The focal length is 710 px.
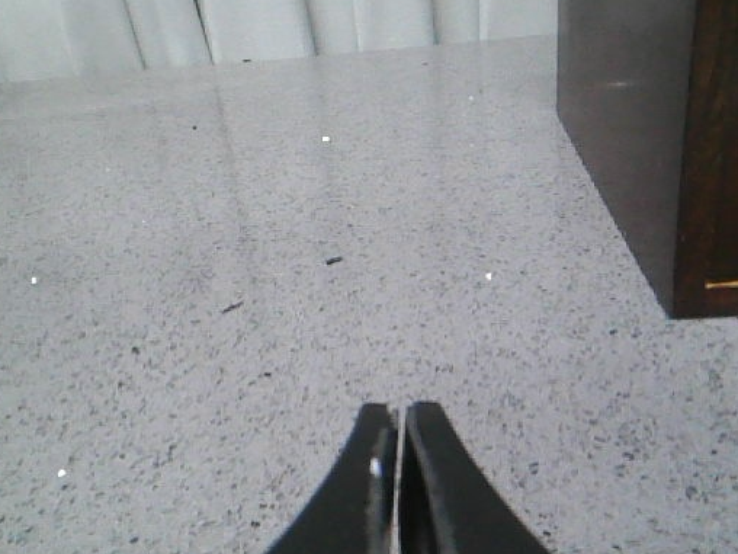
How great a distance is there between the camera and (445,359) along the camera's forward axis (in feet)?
0.86

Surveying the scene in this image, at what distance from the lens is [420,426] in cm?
10.2

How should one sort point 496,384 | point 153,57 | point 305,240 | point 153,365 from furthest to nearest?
point 153,57 → point 305,240 → point 153,365 → point 496,384

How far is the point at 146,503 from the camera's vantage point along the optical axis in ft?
0.73

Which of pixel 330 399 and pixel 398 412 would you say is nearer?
pixel 398 412

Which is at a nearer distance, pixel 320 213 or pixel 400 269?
pixel 400 269

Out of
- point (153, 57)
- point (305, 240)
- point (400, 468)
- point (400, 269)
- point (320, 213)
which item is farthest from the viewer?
point (153, 57)

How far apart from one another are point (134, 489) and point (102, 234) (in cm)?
20.9

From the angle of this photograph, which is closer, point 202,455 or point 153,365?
point 202,455

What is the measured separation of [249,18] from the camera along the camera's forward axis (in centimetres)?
71.5

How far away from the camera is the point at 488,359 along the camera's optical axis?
0.849ft

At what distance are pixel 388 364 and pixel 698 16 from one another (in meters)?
0.15

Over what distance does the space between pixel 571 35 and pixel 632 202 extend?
16.4 cm

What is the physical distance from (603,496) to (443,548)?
0.14 metres

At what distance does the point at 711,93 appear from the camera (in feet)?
0.72

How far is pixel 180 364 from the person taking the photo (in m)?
0.28

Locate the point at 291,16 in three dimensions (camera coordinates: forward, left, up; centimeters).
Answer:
(71.0, 7.7, 25.9)

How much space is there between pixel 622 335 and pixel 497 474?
8.2 centimetres

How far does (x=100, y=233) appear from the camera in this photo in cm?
40.5

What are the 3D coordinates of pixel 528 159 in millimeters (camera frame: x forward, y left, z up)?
(422, -95, 70)

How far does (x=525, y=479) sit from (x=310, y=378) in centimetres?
8.9

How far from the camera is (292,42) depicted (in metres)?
0.72

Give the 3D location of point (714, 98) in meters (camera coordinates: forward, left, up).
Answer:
(0.219, -0.108, 0.056)
